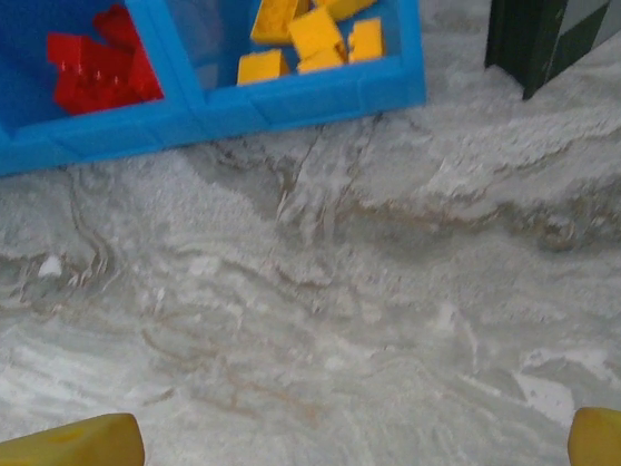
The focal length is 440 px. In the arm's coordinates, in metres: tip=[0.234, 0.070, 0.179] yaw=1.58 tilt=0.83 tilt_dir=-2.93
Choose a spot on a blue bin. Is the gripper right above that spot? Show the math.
Blue bin: at (196, 39)
Where the gripper would land: (419, 434)
Gap right in the picture ≈ -0.119 m
Gap up in the picture ≈ 0.237 m
Picture right, in the arm's axes = (cos(yaw), sin(yaw)) = (cos(1.58), sin(1.58)) = (-0.009, 1.000)
Picture up, in the arm's axes = (-sin(yaw), cos(yaw)) = (-1.000, -0.009)
Move = gap right × picture right + gap up × picture up = -0.119 × (-0.009, 1.000) + 0.237 × (-1.000, -0.009) = (-0.236, -0.121) m
New position = tip + move = (0.234, 0.070) + (-0.236, -0.121) = (-0.002, -0.051) m
Distance to move = √((-0.236)² + (-0.121)²) = 0.265 m
Lined up (within 0.02 m)? 0.265 ≥ 0.02, so no
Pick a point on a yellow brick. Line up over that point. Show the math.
Yellow brick: at (259, 66)
Where the gripper would land: (419, 434)
Gap right in the picture ≈ -0.093 m
Gap up in the picture ≈ 0.247 m
Picture right, in the arm's axes = (cos(yaw), sin(yaw)) = (cos(1.58), sin(1.58)) = (-0.009, 1.000)
Picture up, in the arm's axes = (-sin(yaw), cos(yaw)) = (-1.000, -0.009)
Move = gap right × picture right + gap up × picture up = -0.093 × (-0.009, 1.000) + 0.247 × (-1.000, -0.009) = (-0.246, -0.095) m
New position = tip + move = (0.234, 0.070) + (-0.246, -0.095) = (-0.012, -0.025) m
Distance to move = √((-0.246)² + (-0.095)²) = 0.264 m
Lined up already (within 0.02 m)? 0.264 ≥ 0.02, so no
